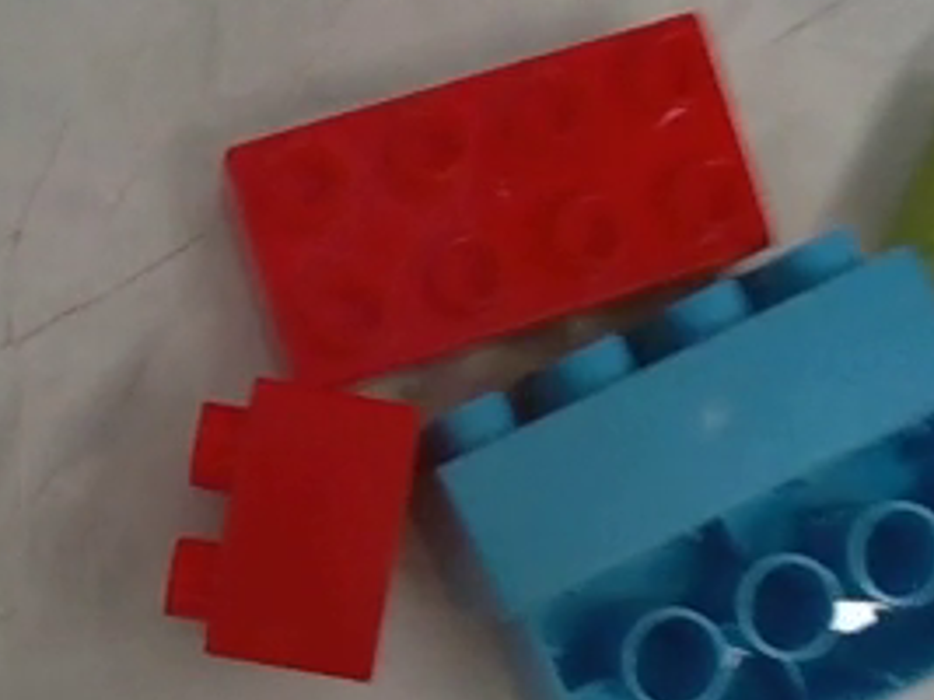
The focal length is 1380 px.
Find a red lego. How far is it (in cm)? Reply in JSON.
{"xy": [477, 208], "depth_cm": 16.9}
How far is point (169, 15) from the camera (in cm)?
18.4
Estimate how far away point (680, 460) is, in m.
0.158
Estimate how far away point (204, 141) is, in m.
0.184
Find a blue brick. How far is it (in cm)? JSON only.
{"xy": [813, 558], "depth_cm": 17.5}
